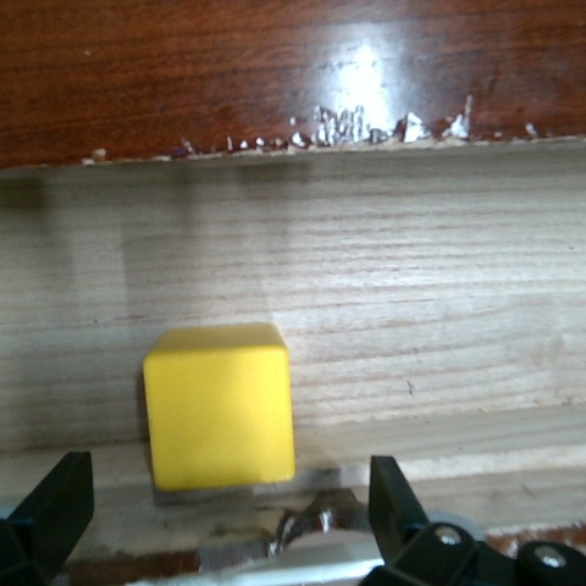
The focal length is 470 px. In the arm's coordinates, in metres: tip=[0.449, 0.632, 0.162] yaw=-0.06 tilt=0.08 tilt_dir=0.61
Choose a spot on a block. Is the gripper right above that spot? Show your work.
Block: at (219, 408)
Spot straight below the gripper: (235, 466)
Error right in the picture ≈ -0.005 m
Error up in the picture ≈ 0.021 m
Picture right, in the arm's axes = (cos(yaw), sin(yaw)) = (cos(-0.06), sin(-0.06)) = (0.998, -0.060)
Picture up, in the arm's axes = (-sin(yaw), cos(yaw)) = (0.060, 0.998)
Move = error right * picture right + error up * picture up = -0.005 * (0.998, -0.060) + 0.021 * (0.060, 0.998) = (-0.004, 0.021) m
New position = tip + move = (0.449, 0.632) + (-0.004, 0.021) = (0.445, 0.653) m
Distance to move = sqrt((-0.004)^2 + 0.021^2) = 0.021 m
Lined up (within 0.02 m)? 0.021 >= 0.02, so no
